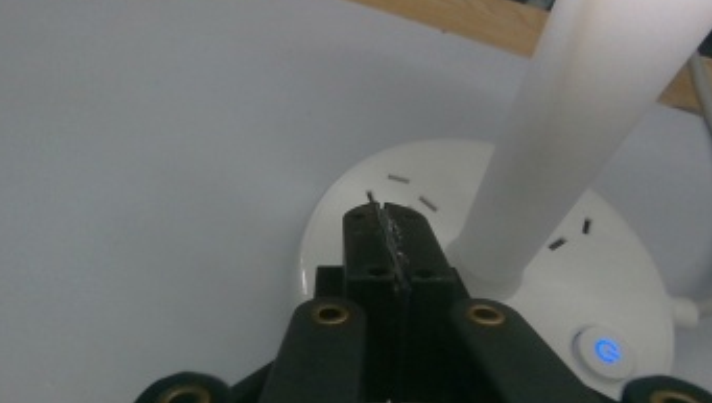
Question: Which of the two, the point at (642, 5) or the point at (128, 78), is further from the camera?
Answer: It's the point at (128, 78).

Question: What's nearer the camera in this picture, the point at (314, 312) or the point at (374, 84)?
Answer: Should be the point at (314, 312).

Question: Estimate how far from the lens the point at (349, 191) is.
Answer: It's 158 mm away.

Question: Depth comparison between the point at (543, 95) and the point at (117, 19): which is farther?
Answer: That would be the point at (117, 19).

